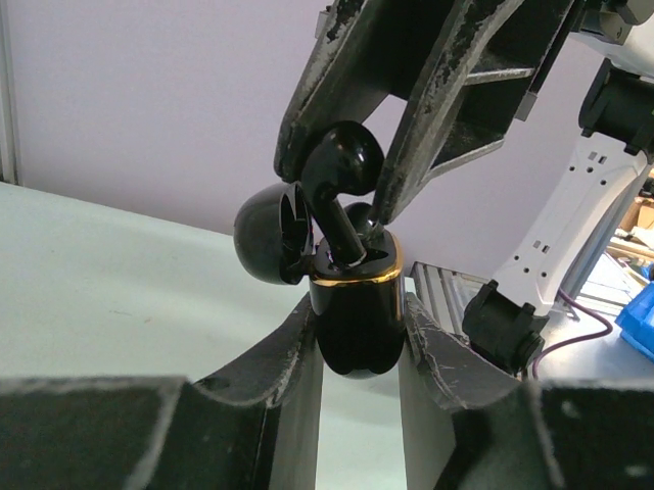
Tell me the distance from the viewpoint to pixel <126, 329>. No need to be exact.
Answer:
52 cm
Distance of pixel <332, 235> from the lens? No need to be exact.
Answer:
9 cm
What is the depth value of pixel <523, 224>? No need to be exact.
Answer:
77 cm
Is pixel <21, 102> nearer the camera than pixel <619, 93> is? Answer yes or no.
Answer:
No
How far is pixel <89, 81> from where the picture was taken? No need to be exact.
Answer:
73 cm
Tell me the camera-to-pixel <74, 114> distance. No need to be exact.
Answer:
75 cm
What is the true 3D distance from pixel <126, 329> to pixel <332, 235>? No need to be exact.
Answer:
49 cm
